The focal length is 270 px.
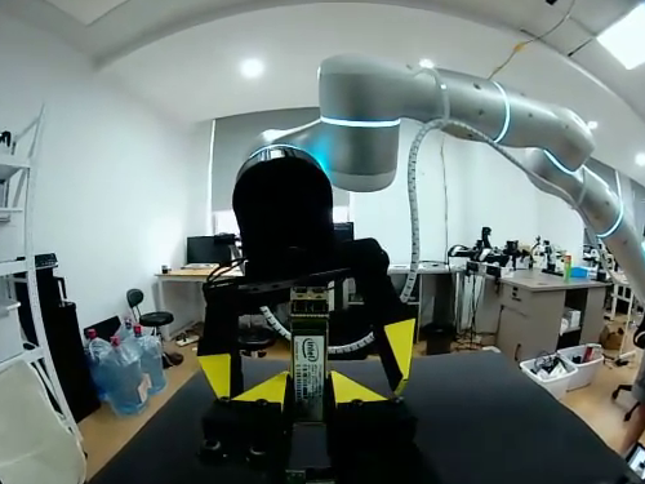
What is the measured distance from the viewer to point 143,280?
218.3 cm

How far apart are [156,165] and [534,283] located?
3518 millimetres

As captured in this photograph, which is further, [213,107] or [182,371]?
[213,107]

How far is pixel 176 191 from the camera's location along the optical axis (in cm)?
276.0

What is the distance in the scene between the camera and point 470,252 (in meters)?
2.129

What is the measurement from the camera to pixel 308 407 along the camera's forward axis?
105mm

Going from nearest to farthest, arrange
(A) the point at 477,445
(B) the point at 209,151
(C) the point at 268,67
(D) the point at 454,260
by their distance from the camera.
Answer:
(A) the point at 477,445, (C) the point at 268,67, (D) the point at 454,260, (B) the point at 209,151

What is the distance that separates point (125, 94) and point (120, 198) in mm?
1000

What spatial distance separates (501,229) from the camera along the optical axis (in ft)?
8.962

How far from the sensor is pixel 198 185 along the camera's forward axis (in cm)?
307.3

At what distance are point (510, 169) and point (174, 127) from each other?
4.020 metres

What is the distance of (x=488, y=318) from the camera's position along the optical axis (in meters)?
1.885

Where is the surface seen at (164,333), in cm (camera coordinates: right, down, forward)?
(-164.3, 91.9, 235.9)

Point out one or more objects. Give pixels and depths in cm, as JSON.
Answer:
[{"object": "optical module", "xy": [307, 337], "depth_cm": 11.3}]

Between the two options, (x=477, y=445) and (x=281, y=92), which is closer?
(x=477, y=445)

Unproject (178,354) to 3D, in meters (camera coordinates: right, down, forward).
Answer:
(-1.289, 0.982, 2.034)

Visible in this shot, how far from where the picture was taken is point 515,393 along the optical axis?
1.120 ft

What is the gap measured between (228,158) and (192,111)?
29.69 inches
